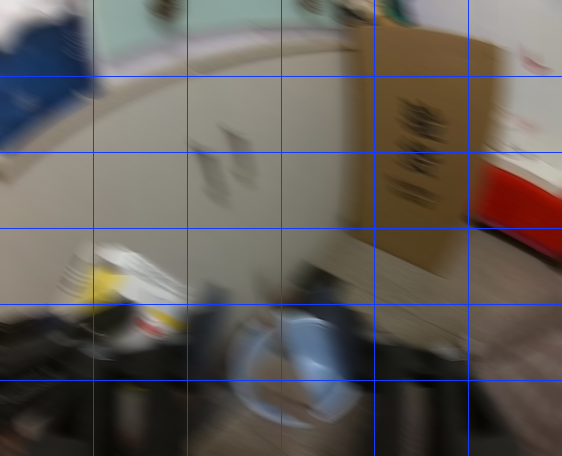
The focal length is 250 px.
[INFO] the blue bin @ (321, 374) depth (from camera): 58.5 cm
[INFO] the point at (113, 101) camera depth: 23.1 cm
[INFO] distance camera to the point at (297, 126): 54.2 cm
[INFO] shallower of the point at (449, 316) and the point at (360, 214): the point at (449, 316)
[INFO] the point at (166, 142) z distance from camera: 32.1 cm
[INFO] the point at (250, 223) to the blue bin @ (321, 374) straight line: 45.5 cm
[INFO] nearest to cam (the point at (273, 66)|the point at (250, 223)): the point at (273, 66)
